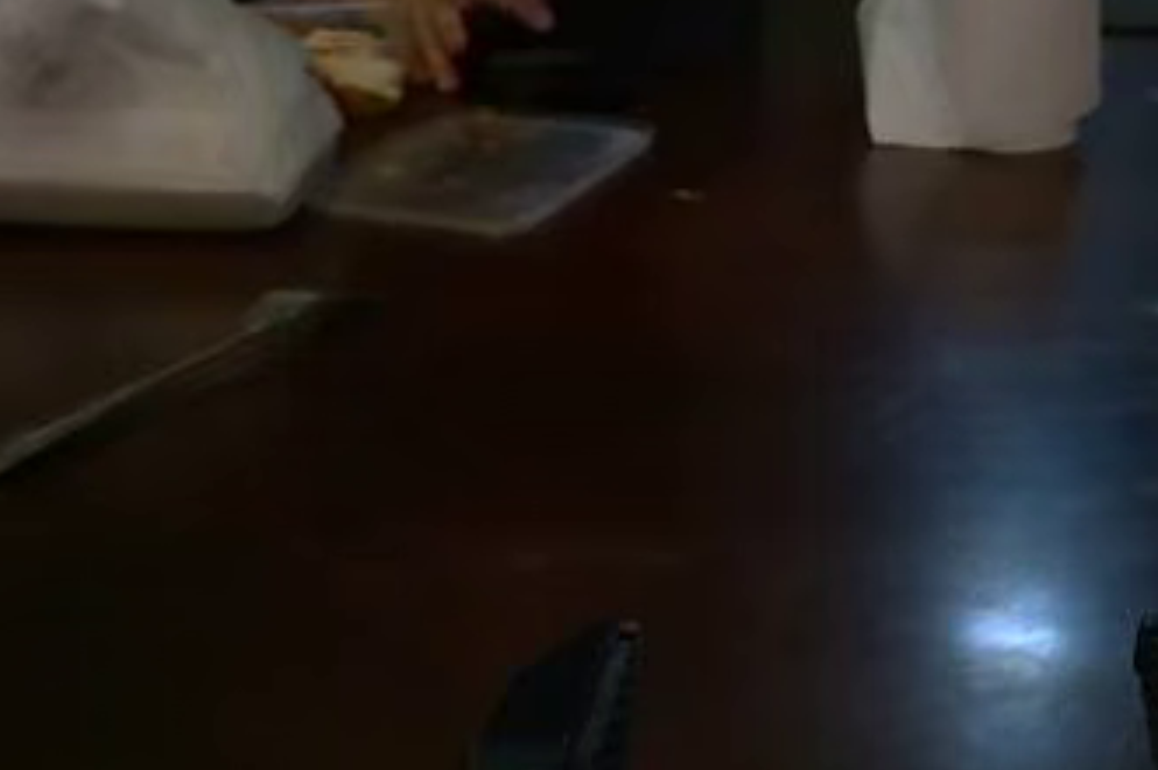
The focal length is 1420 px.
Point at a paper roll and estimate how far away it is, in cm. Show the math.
Position in the image: (1016, 19)
Edges: (855, 21), (1100, 21)
Span in pixels = 1100 - 855 = 245 px
Real span ≈ 13.0 cm
Distance = focal length × real span / span in pixels = 1420 × 13.0 / 245 = 75.3 cm
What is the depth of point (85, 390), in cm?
46.5
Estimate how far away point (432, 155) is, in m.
0.712
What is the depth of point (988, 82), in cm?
71.2
